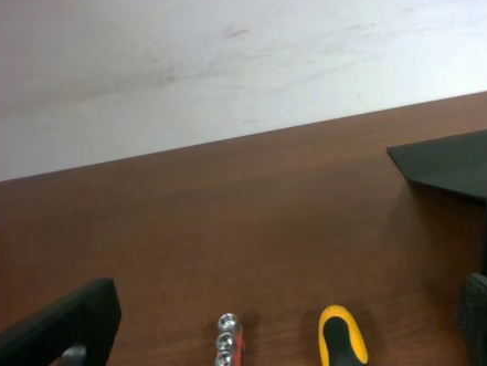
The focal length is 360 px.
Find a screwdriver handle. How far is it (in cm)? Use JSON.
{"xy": [341, 338], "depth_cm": 23.5}
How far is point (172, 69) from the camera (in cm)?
56.9
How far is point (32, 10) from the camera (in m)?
0.514
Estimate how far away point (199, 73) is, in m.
0.576
